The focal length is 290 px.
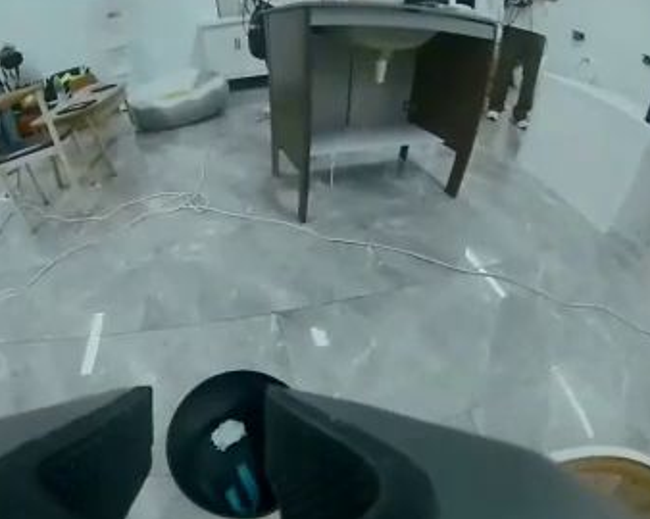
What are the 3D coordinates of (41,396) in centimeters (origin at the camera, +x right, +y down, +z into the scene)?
(-71.1, 39.8, 47.9)

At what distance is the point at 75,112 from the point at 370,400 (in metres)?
1.755

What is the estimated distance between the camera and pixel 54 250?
86.5 cm

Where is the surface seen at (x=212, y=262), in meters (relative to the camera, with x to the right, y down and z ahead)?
(-0.376, 0.012, 0.935)

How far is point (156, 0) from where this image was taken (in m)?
2.066

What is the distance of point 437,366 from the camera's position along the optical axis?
2.502ft

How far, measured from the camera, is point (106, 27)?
196.0 cm

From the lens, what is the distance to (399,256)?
1045mm

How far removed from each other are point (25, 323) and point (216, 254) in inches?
28.95

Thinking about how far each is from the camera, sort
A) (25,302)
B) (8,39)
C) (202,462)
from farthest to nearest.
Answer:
1. (8,39)
2. (25,302)
3. (202,462)

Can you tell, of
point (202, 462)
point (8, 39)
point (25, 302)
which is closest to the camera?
point (202, 462)

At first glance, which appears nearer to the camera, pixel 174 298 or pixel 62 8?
pixel 174 298

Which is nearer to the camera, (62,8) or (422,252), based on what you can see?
(422,252)

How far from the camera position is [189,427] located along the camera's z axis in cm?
46.1

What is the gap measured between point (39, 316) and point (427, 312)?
125.5cm

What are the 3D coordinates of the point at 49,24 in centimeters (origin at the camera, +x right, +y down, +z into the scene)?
(-264.8, -265.6, 158.2)

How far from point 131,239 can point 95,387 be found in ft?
2.094

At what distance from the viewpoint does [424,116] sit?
1.393 meters

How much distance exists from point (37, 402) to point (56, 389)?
0.069m

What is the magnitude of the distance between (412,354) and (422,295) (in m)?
0.213

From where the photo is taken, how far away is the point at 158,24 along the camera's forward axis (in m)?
2.222

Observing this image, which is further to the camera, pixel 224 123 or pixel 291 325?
pixel 224 123

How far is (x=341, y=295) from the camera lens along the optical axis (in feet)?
2.942
